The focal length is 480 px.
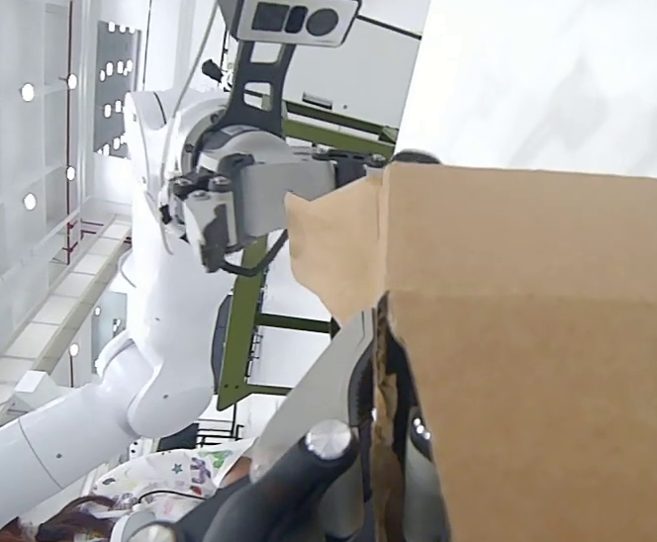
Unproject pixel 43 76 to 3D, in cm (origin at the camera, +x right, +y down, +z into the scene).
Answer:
(-331.1, -226.5, 603.3)

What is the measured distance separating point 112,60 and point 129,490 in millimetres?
6440

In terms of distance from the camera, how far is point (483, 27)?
41.0 centimetres

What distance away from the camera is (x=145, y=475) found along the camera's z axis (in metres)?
0.94

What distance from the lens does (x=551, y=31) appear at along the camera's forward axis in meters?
0.31

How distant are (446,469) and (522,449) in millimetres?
11

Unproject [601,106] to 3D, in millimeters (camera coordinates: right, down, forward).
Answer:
(155, -96, 252)

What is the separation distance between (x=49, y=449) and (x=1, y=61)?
625.5cm

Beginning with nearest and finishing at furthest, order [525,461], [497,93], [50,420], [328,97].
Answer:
[525,461] < [497,93] < [50,420] < [328,97]

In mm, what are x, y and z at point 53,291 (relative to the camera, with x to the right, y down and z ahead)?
(-3363, 251, 6283)

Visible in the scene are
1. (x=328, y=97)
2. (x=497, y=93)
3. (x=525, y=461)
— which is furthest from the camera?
(x=328, y=97)

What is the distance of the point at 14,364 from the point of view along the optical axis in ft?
18.34

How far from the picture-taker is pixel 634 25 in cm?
23.2

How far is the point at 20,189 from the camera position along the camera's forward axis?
6.00m

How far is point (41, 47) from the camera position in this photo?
5.92 m

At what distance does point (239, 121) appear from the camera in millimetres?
320

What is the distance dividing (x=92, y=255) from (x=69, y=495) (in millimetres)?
6137

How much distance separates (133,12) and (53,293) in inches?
137.88

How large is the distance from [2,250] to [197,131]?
6.70m

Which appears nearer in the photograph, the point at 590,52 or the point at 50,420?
the point at 590,52

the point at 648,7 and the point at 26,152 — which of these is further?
the point at 26,152

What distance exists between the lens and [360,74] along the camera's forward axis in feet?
4.86

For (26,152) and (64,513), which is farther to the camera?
(26,152)
